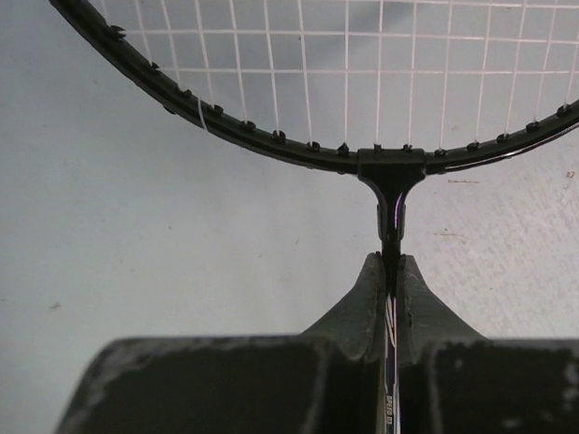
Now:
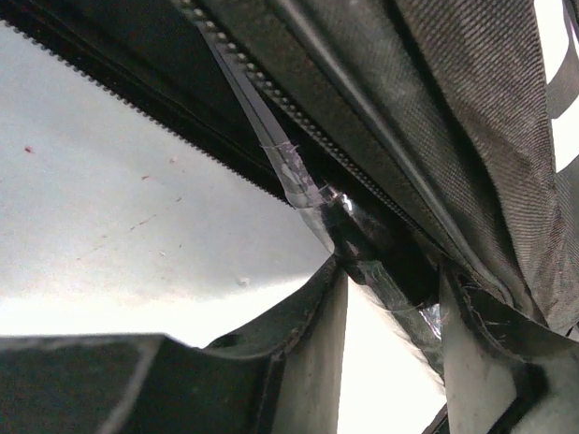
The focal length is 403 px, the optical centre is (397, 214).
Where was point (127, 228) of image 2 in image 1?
out of view
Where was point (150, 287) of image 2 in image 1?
out of view
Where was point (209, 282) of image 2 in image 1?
out of view
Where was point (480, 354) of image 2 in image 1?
on the gripper
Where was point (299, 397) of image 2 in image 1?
on the gripper
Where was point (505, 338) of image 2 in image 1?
on the gripper
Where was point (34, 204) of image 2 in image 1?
out of view
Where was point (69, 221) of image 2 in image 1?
out of view
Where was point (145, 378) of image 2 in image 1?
on the gripper
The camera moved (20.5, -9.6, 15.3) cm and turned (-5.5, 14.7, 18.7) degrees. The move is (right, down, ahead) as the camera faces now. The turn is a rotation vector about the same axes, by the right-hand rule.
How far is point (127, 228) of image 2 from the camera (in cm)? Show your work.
Same point in image 1: out of view, so can't triangulate
Estimated depth ≈ 11.4 cm
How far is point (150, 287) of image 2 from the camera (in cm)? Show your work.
Same point in image 1: out of view, so can't triangulate
Estimated depth ≈ 12.2 cm
